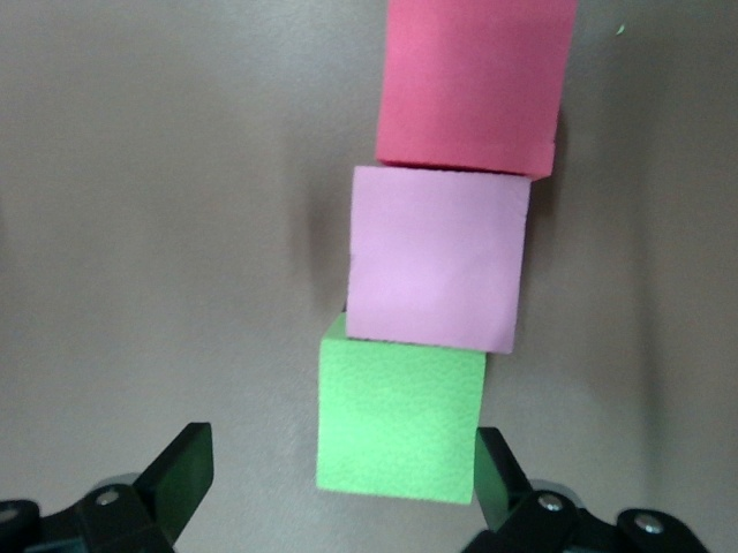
### Can you confirm whether the pink block located at x=434, y=256 is to the right of the gripper?
yes

### Determine whether the green block located at x=399, y=421 is down or up from the pink block located at x=434, y=256 in the image.
down

### Which way do we move the green block located at x=399, y=421 to line it up with the gripper, right or left in the photo?
left

